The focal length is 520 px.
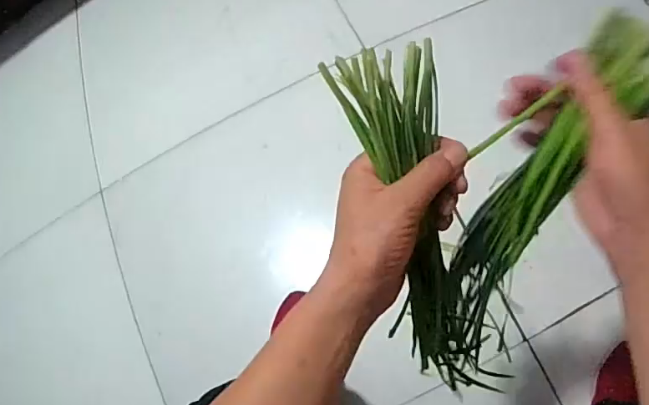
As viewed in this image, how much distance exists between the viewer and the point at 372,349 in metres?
0.77

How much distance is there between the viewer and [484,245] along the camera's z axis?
0.36 meters

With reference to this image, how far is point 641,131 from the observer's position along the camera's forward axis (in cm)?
26.4

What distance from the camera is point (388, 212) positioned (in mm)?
305

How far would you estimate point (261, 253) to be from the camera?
2.950 feet

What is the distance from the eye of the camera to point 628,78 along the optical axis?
10.29 inches

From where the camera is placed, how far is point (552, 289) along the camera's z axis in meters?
0.73

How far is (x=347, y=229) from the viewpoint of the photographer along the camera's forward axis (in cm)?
31.4

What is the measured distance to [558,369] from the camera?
69.5cm

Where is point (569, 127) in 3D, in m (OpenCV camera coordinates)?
(0.154, -0.049, 0.297)
